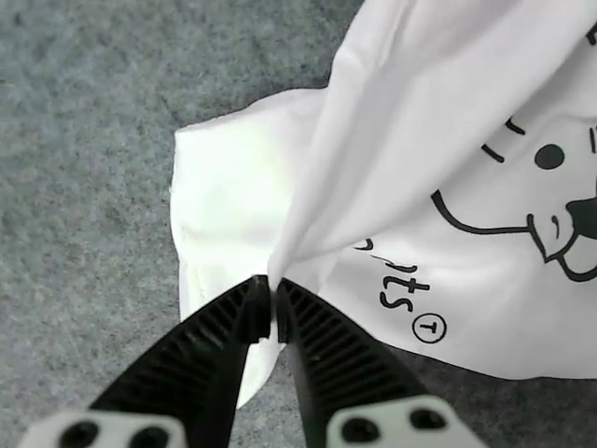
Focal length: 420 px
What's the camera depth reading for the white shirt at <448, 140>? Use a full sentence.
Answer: The distance from the camera to the white shirt at <448, 140> is 13.9 centimeters.
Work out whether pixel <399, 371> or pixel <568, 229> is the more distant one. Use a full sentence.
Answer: Depth comparison of pixel <399, 371> and pixel <568, 229>: the farther is pixel <568, 229>.
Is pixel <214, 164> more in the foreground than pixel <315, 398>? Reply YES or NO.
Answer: NO.
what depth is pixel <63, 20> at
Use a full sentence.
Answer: Relative to the camera, pixel <63, 20> sits at a depth of 15.7 centimeters.
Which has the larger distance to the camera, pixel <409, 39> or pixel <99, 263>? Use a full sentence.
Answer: Of pixel <409, 39> and pixel <99, 263>, the one farther from the camera is pixel <99, 263>.
